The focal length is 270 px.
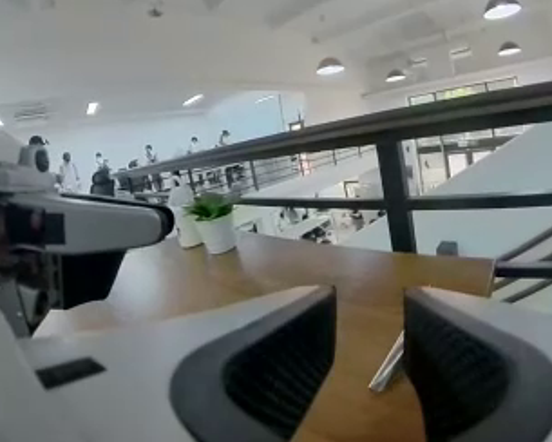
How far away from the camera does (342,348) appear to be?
1.171 ft

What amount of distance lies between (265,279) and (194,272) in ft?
0.733

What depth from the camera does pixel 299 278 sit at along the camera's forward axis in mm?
585

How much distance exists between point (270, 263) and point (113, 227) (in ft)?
1.740

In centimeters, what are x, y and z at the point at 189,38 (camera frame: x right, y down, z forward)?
(-195.6, -346.4, 485.1)

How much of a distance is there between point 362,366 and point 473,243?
2.172 m

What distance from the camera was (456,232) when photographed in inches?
77.84

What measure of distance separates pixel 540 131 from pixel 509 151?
269mm

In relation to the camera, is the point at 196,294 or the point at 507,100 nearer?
the point at 507,100

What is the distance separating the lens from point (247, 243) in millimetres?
866

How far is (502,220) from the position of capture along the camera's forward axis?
5.424ft

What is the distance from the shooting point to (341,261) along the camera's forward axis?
0.604 meters

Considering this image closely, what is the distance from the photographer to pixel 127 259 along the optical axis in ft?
3.101

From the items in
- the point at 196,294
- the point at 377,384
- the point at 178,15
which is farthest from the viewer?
the point at 178,15

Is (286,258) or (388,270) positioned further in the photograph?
(286,258)

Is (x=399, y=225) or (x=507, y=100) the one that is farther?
(x=399, y=225)

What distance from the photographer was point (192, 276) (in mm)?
726

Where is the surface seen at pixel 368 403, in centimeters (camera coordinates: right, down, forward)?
(8.2, 19.5, 26.4)

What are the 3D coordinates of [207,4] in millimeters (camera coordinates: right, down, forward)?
(-1569, -3893, 4291)

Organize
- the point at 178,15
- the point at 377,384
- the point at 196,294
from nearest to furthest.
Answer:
the point at 377,384 → the point at 196,294 → the point at 178,15

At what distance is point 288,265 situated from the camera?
656 millimetres

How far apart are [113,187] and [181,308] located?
3583mm

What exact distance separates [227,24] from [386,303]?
6.276 metres
